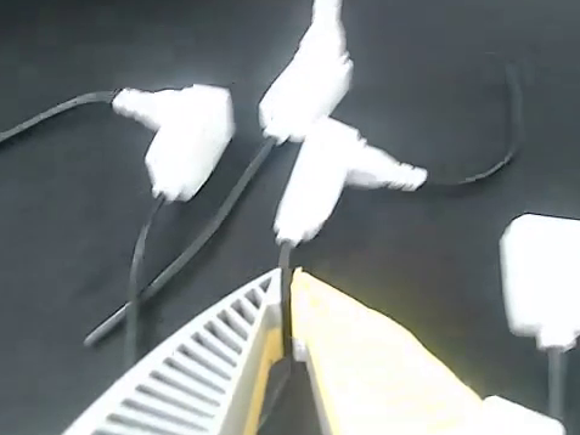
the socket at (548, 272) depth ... 23 cm
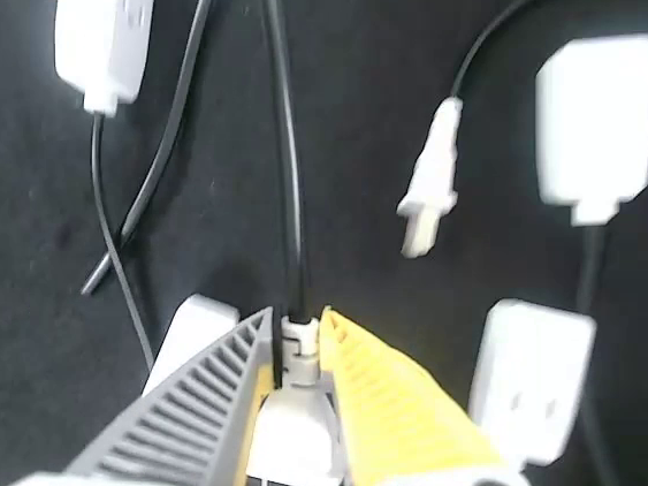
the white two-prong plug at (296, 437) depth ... 13 cm
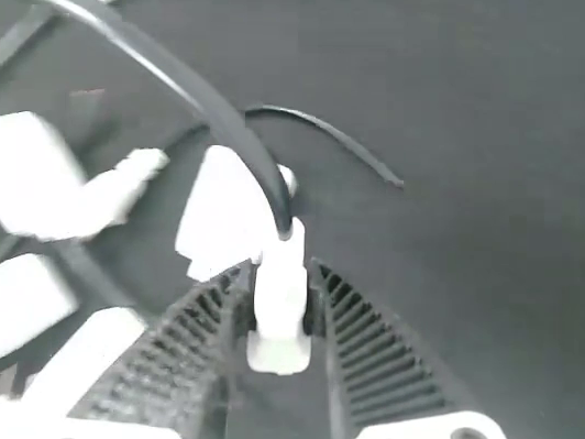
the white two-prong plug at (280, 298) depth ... 12 cm
